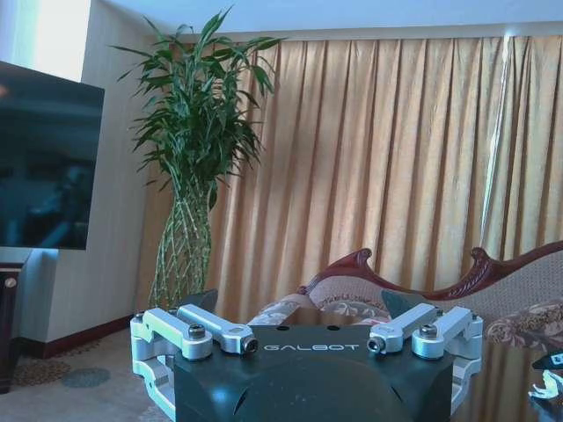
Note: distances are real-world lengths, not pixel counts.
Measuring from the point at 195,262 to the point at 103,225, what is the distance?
86.9 cm

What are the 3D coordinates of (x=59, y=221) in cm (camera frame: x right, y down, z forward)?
(-122.8, 3.6, 188.8)

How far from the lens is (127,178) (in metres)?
2.581

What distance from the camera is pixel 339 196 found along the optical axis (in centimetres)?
247.0

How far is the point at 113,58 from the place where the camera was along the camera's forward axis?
233.5 cm

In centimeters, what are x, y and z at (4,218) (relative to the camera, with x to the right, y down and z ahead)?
(-142.2, 1.5, 175.5)

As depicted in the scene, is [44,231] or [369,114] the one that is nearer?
[44,231]

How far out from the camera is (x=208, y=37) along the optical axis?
1872mm

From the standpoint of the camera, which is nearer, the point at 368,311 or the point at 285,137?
the point at 368,311

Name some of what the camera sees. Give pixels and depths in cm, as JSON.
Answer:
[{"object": "dark TV", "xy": [44, 158], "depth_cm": 184.2}]

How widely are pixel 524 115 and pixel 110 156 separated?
2.766 m

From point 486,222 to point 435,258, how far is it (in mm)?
386

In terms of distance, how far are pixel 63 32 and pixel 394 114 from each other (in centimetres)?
221.3

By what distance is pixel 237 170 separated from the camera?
2631 millimetres

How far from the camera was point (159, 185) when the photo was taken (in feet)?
9.113

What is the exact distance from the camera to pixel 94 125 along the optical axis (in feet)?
6.457

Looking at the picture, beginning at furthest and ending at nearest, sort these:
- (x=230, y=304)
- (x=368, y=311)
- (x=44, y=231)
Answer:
1. (x=230, y=304)
2. (x=44, y=231)
3. (x=368, y=311)

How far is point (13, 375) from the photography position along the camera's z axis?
1851 mm
